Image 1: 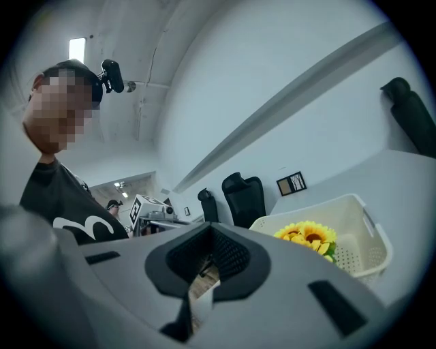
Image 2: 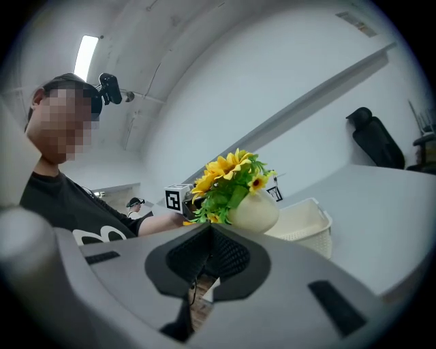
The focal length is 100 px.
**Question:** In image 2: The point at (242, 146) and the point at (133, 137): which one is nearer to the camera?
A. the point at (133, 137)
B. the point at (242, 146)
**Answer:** B

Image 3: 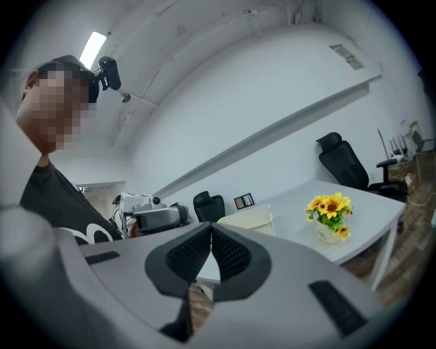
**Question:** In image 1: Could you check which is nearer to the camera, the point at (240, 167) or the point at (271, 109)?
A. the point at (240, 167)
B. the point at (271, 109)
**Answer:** B

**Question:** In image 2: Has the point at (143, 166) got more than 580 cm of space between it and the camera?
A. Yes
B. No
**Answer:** B

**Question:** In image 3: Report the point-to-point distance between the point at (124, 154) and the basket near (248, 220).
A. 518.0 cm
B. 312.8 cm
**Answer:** B

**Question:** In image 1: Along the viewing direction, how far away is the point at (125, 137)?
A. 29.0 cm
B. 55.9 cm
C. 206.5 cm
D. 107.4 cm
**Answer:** C

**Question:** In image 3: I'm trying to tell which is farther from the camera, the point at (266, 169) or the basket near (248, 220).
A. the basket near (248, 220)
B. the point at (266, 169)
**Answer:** B

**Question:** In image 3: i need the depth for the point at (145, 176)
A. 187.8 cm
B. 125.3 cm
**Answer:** A

